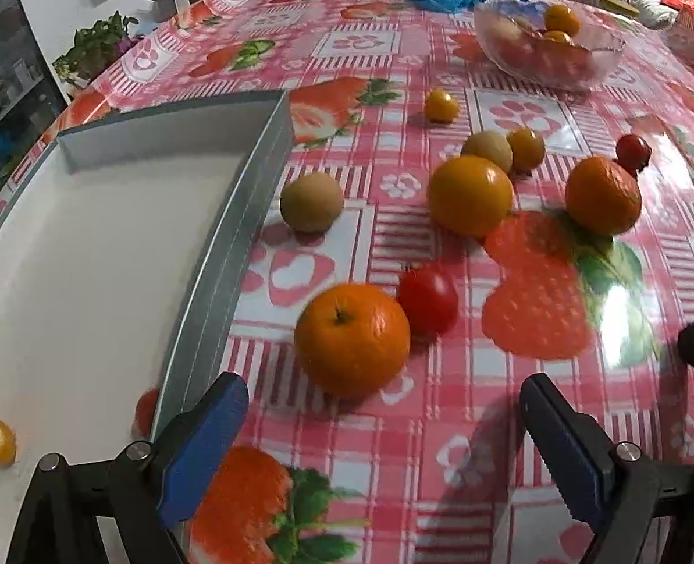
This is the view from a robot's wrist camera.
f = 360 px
sensor-to-pixel (403,408) distance: 4.6 inches
pixel (595,330) depth (from camera): 4.7 inches
Euclidean pixel (403,408)–pixel (207,41): 17.9 inches
pixel (408,329) distance to camera: 4.5 inches
farther object (pixel (166,441) | pixel (595,389)): pixel (595,389)
pixel (595,389) to pixel (595,330) dist: 1.0 inches
sensor-to-pixel (620,244) distance: 5.5 inches
